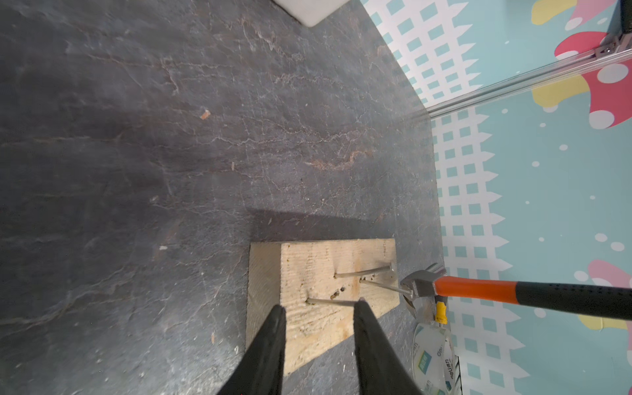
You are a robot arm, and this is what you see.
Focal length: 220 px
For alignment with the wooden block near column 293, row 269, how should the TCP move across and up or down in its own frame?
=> Move the gripper 1.8 centimeters to the left and 2.9 centimeters down.
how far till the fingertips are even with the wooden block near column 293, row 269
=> Around 5.4 centimeters forward.
